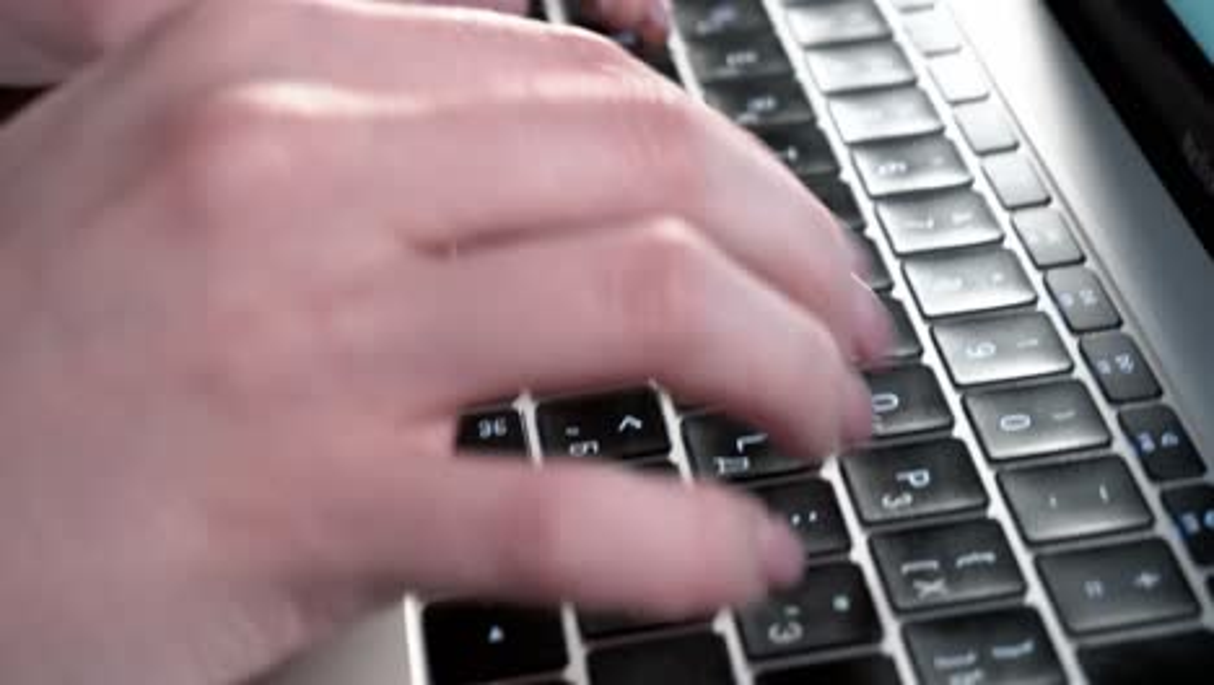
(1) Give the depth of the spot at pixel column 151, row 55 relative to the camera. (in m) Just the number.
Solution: 0.271
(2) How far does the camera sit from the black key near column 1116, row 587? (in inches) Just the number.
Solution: 10.5
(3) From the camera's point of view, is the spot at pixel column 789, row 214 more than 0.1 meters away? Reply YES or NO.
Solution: YES
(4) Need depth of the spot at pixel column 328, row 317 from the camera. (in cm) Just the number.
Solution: 24.7
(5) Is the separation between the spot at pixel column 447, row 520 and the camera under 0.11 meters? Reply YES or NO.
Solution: NO
